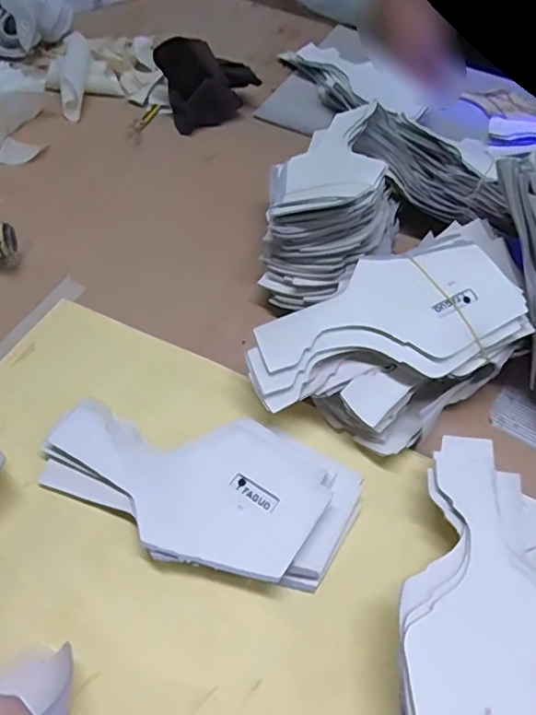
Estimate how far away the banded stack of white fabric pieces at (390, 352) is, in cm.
42.4
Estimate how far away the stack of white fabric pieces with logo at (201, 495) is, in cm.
37.6
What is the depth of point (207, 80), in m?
0.61
